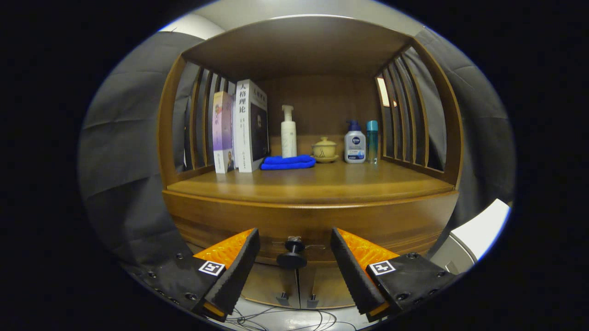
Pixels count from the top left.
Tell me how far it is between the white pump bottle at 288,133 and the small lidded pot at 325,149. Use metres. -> 0.114 m
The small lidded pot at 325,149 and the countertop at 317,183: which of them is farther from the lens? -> the small lidded pot
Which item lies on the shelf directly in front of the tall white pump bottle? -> The folded blue cloth
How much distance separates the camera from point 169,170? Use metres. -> 0.224 m
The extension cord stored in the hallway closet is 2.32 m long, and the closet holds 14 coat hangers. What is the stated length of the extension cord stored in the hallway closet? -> The extension cord is stated to be 2.32 m long.
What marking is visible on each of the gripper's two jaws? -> Each jaw bears a square black-and-white fiducial marker.
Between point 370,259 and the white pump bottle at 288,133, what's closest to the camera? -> point 370,259
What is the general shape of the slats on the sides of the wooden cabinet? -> Long, narrow vertical strips
